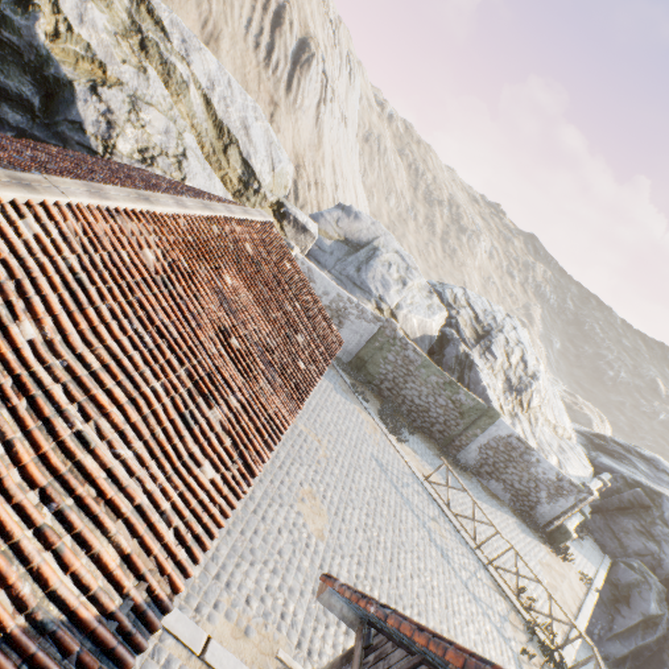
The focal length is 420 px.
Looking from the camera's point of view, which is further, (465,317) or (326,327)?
(465,317)

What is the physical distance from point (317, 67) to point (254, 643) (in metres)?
47.3

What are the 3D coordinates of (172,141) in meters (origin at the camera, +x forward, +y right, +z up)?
(14.35, -5.47, 6.38)

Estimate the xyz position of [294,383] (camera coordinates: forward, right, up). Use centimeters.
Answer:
(824, -80, -99)

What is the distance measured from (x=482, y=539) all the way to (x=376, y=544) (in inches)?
266

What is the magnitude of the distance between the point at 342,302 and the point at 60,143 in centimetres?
1201

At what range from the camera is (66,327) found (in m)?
4.06

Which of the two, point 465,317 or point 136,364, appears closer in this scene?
point 136,364

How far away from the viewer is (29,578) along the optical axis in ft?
8.91

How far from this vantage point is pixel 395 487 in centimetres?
1471

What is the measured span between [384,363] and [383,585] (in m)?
11.4

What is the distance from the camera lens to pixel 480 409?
2024 centimetres

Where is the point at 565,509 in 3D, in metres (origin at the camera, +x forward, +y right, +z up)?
(20.56, 11.11, -8.57)

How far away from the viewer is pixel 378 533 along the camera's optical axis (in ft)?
39.0

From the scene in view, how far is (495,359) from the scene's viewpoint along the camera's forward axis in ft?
88.8

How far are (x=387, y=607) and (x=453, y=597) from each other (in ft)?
33.7

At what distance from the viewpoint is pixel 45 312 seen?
400 centimetres

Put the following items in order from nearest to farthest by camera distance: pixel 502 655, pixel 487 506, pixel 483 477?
pixel 502 655 < pixel 487 506 < pixel 483 477

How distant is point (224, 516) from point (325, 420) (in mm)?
10571

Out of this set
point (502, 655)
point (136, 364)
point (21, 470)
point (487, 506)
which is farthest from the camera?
point (487, 506)

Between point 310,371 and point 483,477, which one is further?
point 483,477

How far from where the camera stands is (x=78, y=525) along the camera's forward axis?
125 inches

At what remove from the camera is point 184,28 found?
16359 millimetres
